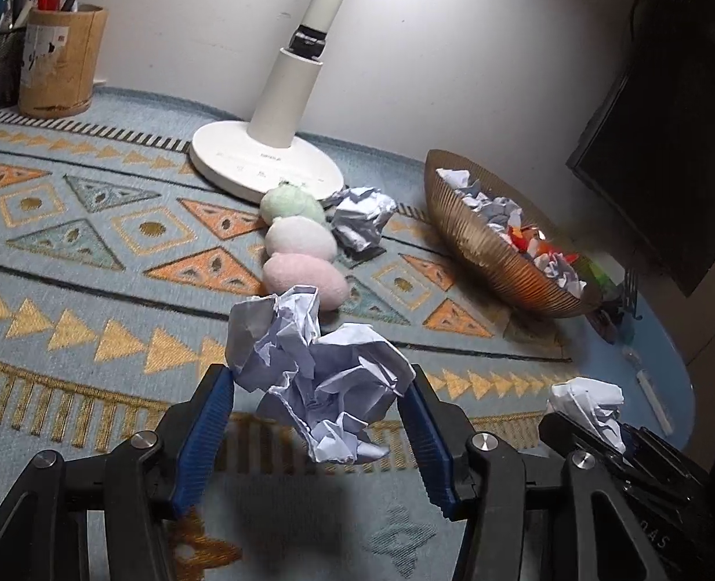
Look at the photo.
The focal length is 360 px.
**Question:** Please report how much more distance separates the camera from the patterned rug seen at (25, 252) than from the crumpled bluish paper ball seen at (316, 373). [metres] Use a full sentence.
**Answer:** From the camera, the patterned rug seen at (25, 252) is more distant than the crumpled bluish paper ball seen at (316, 373) by 0.031 metres.

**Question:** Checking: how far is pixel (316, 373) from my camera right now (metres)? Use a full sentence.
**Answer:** Measured from the camera, pixel (316, 373) is 0.110 metres away.

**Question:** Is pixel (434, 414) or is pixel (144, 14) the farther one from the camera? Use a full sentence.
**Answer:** Given pixel (434, 414) and pixel (144, 14), the farther one from the lens is pixel (144, 14).

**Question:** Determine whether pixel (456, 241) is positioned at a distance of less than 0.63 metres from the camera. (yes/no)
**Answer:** yes

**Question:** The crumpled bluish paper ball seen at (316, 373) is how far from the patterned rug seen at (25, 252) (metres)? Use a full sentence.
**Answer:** The actual distance between the patterned rug seen at (25, 252) and the crumpled bluish paper ball seen at (316, 373) is close to 0.190 metres.

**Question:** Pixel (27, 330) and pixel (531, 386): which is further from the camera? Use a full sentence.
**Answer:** Between pixel (27, 330) and pixel (531, 386), the one lying at greater depth is pixel (531, 386).

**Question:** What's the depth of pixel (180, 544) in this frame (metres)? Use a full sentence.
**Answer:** Pixel (180, 544) is at a depth of 0.100 metres.

